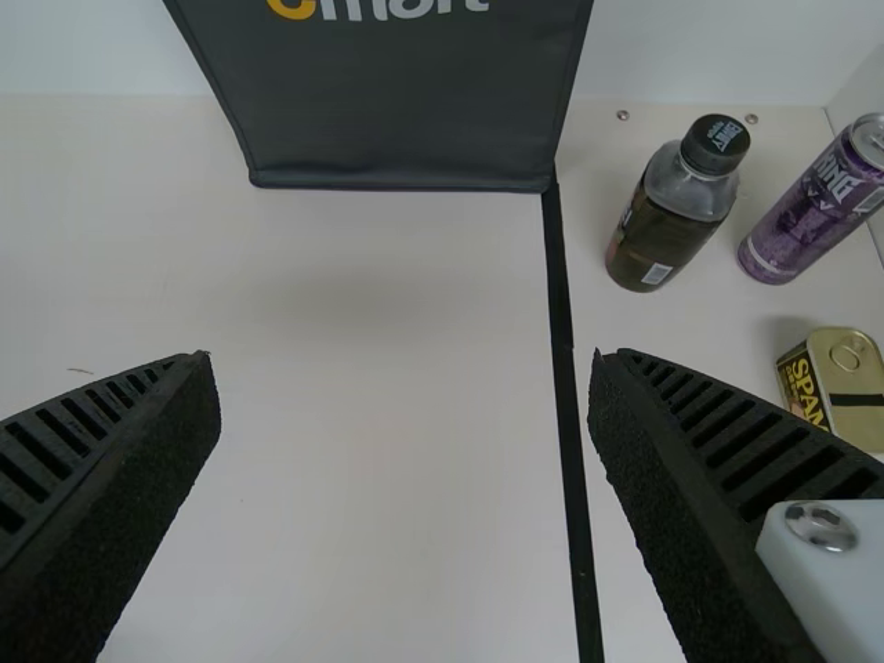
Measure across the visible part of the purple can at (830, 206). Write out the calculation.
True size ≈ 5.7 cm
Edge pixels: (798, 177), (854, 228)
Apparent size = √((854 - 798)² + (228 - 177)²) = 76 px
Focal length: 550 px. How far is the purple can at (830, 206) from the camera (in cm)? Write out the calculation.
Distance from the camera = focal length × true size / apparent size = 550 × 5.7 / 76 = 41.2 cm
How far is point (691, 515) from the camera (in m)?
0.07
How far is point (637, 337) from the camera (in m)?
0.48
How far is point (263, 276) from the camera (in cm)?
49.8
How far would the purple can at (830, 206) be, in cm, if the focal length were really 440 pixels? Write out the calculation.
Distance from the camera = focal length × true size / apparent size = 440 × 5.7 / 76 = 33.0 cm
